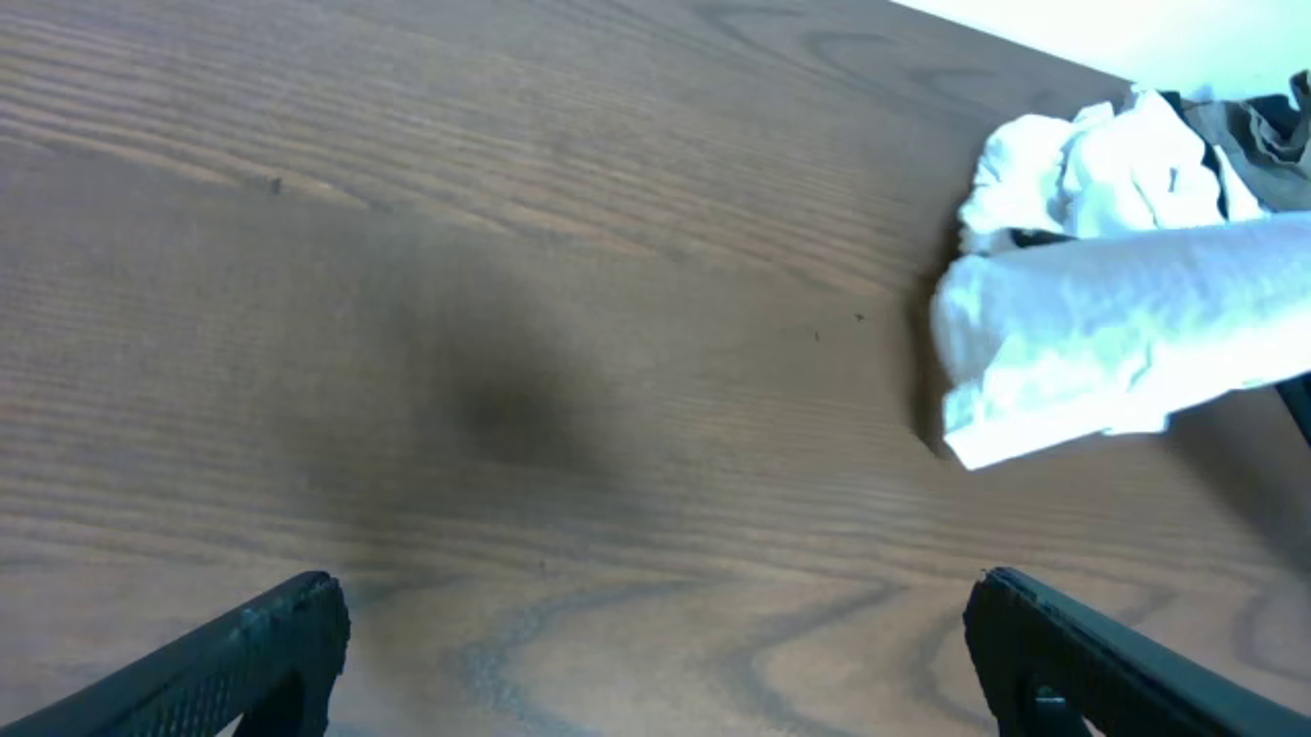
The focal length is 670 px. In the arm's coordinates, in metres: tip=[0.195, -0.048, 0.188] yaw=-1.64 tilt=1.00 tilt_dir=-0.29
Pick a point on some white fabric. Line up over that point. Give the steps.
White fabric: at (1098, 330)
Where the gripper would land: (487, 685)
Error right in the image ~ 0.267 m
Error up in the image ~ 0.165 m
Image right, in the arm's axes = (cos(yaw), sin(yaw)) = (cos(-1.64), sin(-1.64)) = (-0.069, -0.998)
Image up, in the arm's axes = (-sin(yaw), cos(yaw)) = (0.998, -0.069)
Move = error right * image right + error up * image up = 0.267 * (-0.069, -0.998) + 0.165 * (0.998, -0.069) = (0.146, -0.278) m
Target = tip + move = (0.195, -0.048) + (0.146, -0.278) = (0.341, -0.326) m
Length of the move = sqrt(0.146**2 + (-0.278)**2) = 0.314 m
Lined up already (within 0.02 m)? 0.314 >= 0.02, so no
